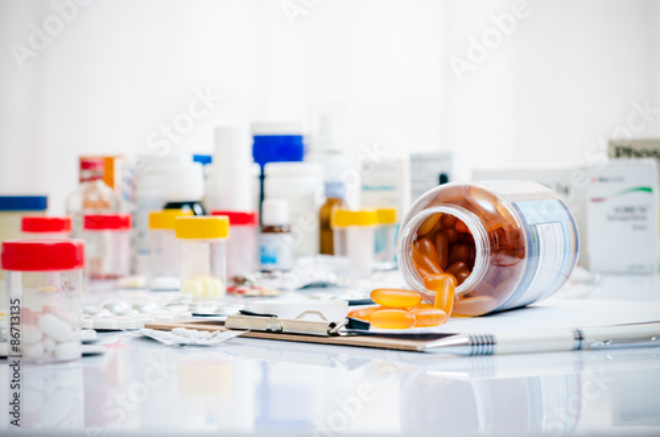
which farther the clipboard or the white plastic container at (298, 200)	white plastic container
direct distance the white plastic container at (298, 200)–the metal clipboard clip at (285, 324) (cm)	32.2
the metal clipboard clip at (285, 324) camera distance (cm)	61.7
